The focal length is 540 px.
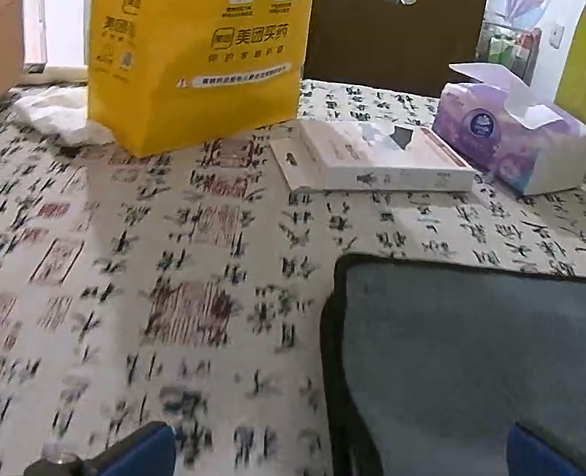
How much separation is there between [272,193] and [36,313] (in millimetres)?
198

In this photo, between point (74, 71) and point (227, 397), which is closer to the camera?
point (227, 397)

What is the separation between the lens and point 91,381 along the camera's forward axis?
0.244m

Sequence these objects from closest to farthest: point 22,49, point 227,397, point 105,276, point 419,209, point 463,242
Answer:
point 227,397 → point 105,276 → point 463,242 → point 419,209 → point 22,49

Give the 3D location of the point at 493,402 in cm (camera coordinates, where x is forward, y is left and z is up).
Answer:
(23.4, -9.4, -7.6)

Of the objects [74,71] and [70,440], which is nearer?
[70,440]

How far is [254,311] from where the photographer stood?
29.8 cm

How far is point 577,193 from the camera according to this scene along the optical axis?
489 millimetres

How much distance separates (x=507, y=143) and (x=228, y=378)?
334 millimetres

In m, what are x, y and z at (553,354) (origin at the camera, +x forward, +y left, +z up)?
(0.270, -0.143, -0.062)

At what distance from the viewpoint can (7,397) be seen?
0.227 meters

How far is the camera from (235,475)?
0.690 feet

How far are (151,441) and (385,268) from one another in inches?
8.59

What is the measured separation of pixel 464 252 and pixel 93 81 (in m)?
0.347

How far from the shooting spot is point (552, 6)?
5.845 ft

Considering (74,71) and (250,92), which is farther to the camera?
(74,71)

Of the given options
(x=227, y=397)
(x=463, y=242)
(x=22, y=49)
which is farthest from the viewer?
(x=22, y=49)

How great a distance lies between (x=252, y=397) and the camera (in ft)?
0.810

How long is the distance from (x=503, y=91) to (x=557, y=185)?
0.105 meters

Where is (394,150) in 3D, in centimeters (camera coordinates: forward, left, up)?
(44.3, -8.3, 7.4)

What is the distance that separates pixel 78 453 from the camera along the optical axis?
208 millimetres

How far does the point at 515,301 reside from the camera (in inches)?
12.08

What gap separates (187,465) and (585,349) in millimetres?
226
